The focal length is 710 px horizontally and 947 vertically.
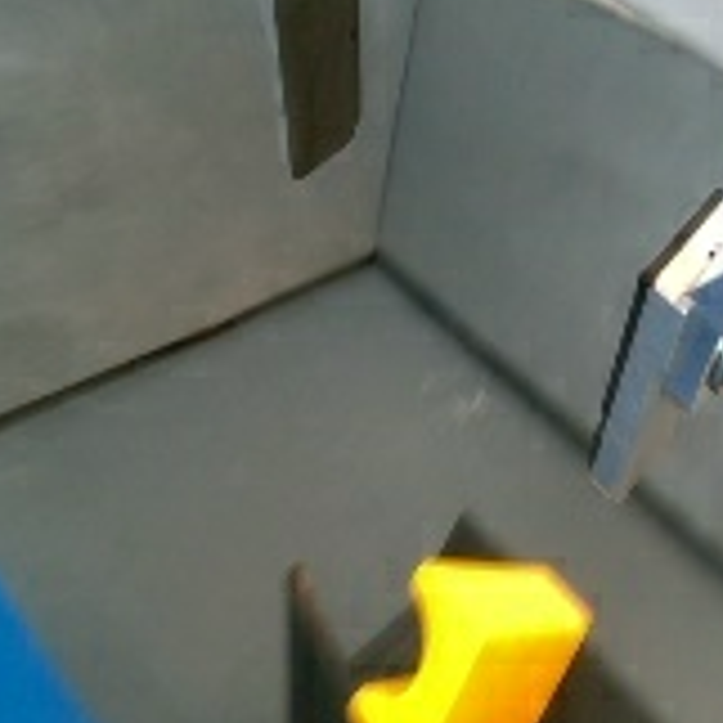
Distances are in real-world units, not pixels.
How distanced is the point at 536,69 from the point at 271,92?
189 millimetres

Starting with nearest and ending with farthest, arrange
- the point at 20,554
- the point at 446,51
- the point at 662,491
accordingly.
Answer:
1. the point at 20,554
2. the point at 662,491
3. the point at 446,51

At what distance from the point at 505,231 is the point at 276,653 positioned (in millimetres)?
272

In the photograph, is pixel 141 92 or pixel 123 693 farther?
pixel 141 92

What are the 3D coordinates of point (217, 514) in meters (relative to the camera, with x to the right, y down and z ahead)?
(-0.075, 0.060, 0.370)

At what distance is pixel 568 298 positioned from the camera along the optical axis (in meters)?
0.45

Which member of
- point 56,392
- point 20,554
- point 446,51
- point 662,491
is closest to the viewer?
point 20,554

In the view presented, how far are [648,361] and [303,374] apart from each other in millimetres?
354

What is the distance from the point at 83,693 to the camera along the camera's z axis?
0.985 feet

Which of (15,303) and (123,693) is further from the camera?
(15,303)

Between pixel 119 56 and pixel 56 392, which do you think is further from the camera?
pixel 119 56

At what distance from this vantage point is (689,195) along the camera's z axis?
0.43 m

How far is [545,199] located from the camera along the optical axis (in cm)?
47.5

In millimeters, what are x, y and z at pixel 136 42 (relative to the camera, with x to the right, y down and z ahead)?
(-140, -149, 459)

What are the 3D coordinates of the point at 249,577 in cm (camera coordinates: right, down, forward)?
(-5.5, 8.0, 34.6)

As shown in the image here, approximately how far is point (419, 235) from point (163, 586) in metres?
0.27

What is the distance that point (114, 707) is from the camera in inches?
11.69

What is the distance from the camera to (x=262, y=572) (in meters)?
0.35

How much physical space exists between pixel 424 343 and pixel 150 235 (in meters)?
0.18

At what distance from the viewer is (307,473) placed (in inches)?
15.54

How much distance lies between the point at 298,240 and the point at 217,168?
6.5 cm

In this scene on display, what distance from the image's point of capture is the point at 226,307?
466 millimetres

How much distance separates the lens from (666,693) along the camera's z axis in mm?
317
